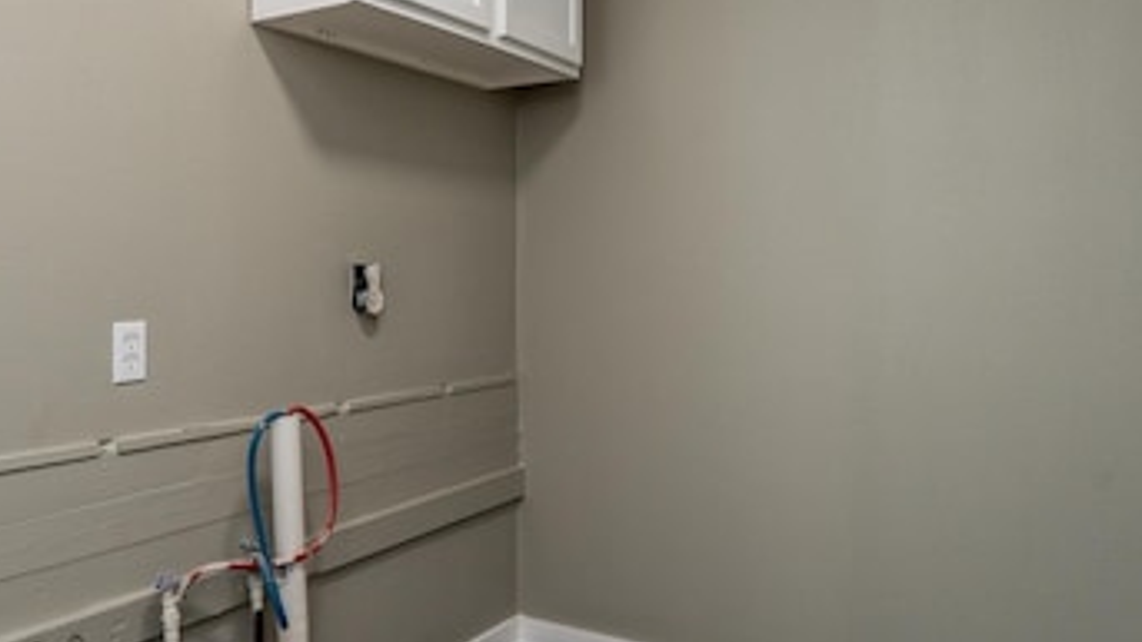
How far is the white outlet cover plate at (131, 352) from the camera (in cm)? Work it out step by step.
Opposite edges: (129, 320), (129, 384)
Physical size ≈ 13.0 cm
Apparent size = 384 − 320 = 64 px
Focal length ≈ 900 px
Depth = focal length × physical size ÷ apparent size = 900 × 13.0 ÷ 64 = 182.8 cm
